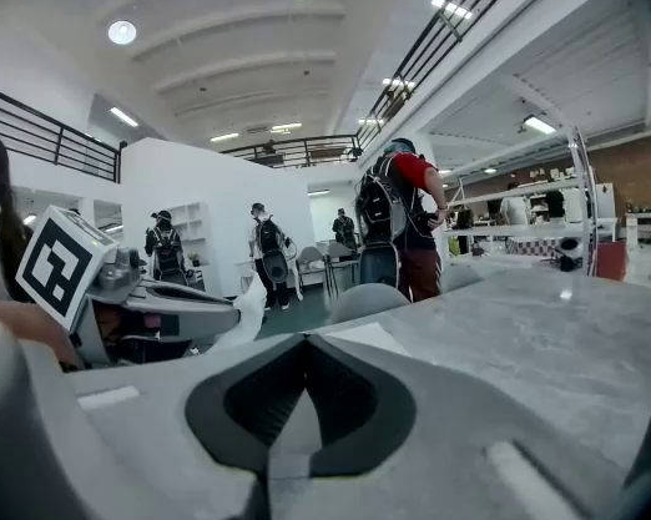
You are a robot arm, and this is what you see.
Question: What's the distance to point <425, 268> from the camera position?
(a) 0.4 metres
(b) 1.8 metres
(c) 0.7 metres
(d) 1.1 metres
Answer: (d)

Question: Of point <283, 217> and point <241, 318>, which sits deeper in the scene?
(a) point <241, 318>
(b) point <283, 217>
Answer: (b)

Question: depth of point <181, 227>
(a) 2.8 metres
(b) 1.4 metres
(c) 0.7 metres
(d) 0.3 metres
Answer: (a)

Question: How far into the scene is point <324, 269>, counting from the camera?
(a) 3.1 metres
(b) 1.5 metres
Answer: (a)

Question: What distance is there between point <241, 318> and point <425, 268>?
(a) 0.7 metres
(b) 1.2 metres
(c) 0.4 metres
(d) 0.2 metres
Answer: (b)

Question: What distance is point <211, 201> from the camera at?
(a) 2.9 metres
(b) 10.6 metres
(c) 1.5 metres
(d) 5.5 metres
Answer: (a)

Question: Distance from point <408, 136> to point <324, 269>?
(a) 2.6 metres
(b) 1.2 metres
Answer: (a)

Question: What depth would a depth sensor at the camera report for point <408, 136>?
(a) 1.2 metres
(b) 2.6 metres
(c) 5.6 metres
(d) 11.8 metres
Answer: (b)

